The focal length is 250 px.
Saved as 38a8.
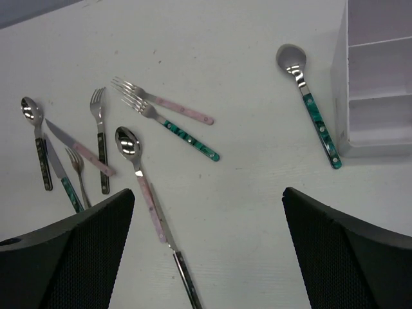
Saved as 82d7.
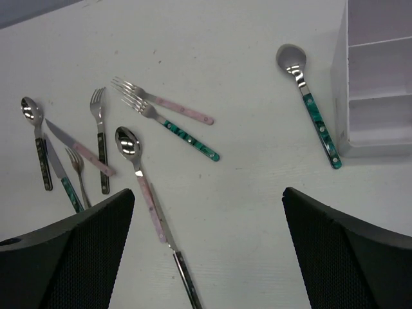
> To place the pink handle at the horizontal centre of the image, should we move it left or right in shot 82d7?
right
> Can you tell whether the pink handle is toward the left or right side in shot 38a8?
left
